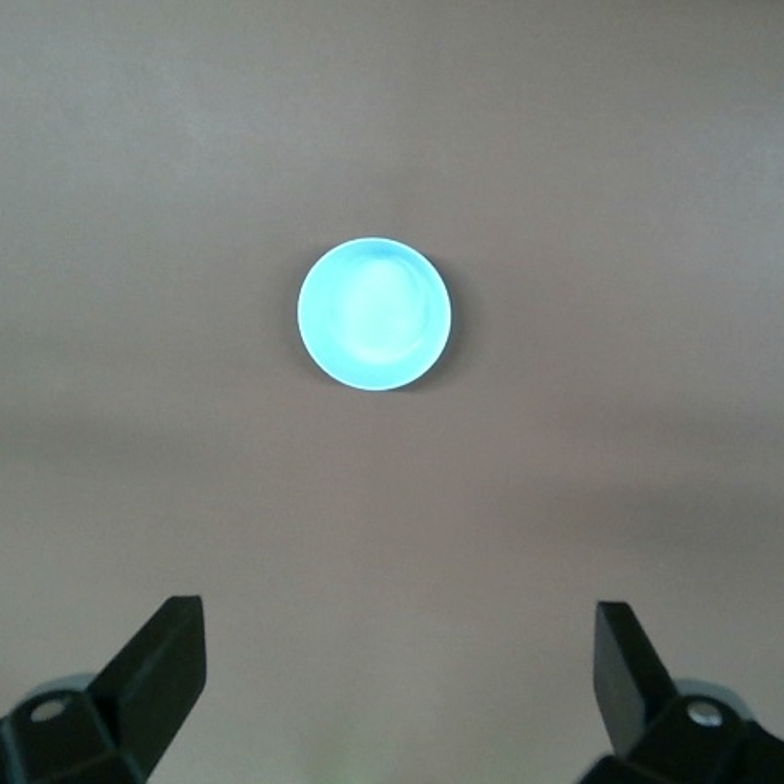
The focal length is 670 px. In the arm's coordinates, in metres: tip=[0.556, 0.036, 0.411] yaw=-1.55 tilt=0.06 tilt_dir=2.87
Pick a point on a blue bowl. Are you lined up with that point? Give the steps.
Blue bowl: pixel (373, 315)
Going straight down, the gripper lands at: (441, 359)
Error right in the image ≈ -0.056 m
Error up in the image ≈ 0.038 m
Image right, in the arm's axes = (cos(yaw), sin(yaw)) = (cos(-1.55), sin(-1.55)) = (0.021, -1.000)
Image up, in the arm's axes = (-sin(yaw), cos(yaw)) = (1.000, 0.021)
Move = error right · image right + error up · image up = -0.056 · (0.021, -1.000) + 0.038 · (1.000, 0.021) = (0.037, 0.057) m
New position = tip + move = (0.556, 0.036) + (0.037, 0.057) = (0.593, 0.093) m
Length of the move = √(0.037² + 0.057²) = 0.068 m
Lined up (within 0.02 m)? 0.068 ≥ 0.02, so no
